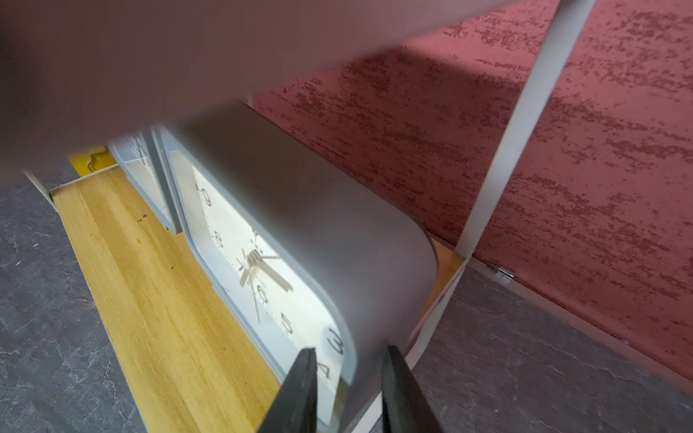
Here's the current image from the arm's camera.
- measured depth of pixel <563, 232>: 13.3 inches
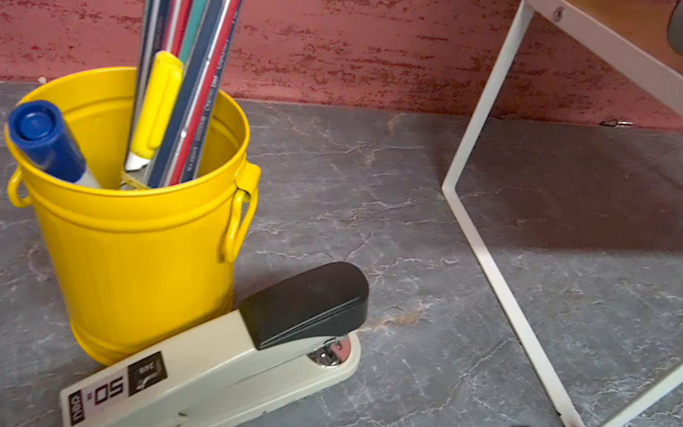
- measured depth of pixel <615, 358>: 11.8 inches
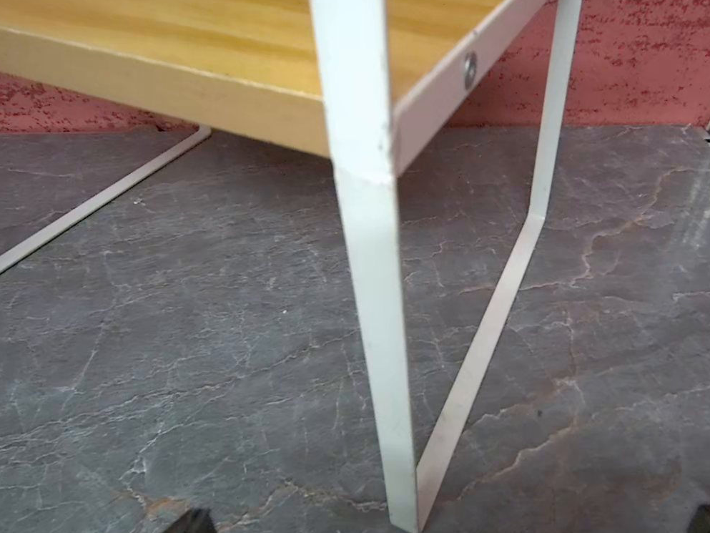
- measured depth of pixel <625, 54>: 15.5 inches
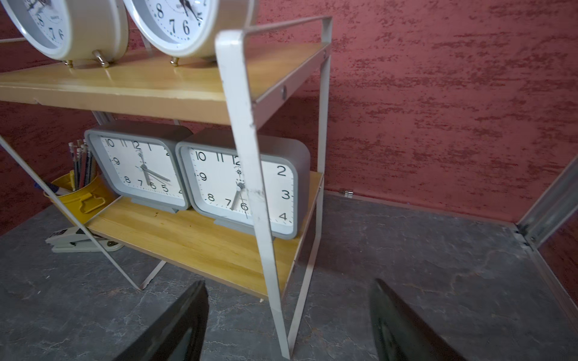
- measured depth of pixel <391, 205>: 19.4 inches
